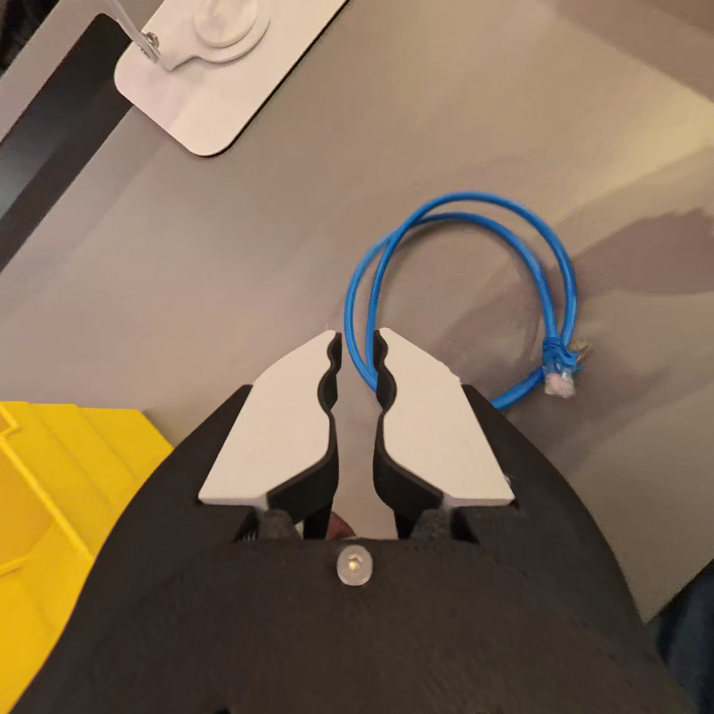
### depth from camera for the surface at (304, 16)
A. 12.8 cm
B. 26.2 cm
B

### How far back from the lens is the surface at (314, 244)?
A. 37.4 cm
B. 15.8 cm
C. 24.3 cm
C

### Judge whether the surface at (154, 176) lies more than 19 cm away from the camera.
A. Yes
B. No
A

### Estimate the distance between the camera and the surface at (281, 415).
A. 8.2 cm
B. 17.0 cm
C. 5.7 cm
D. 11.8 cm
A

